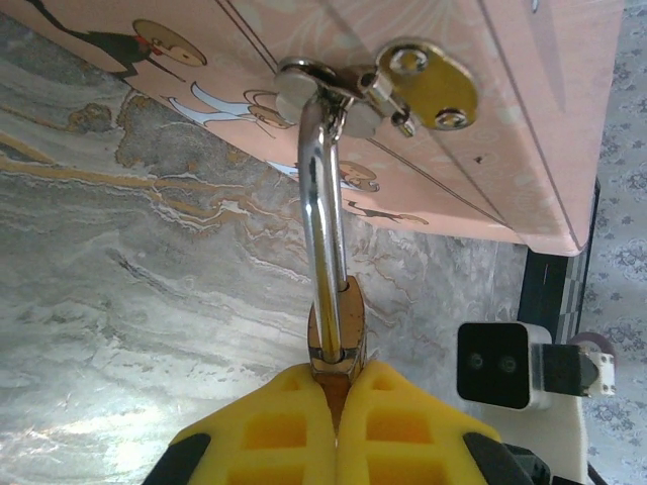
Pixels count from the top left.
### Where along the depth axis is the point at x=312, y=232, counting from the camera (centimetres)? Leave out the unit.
6.5

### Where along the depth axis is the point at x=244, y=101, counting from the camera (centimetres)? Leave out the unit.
8.2

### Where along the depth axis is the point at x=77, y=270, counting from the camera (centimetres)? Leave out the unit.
9.5

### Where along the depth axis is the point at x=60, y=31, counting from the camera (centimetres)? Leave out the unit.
7.7

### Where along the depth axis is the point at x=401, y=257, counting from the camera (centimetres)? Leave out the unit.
22.7

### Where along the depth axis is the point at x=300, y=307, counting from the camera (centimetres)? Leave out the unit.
16.2

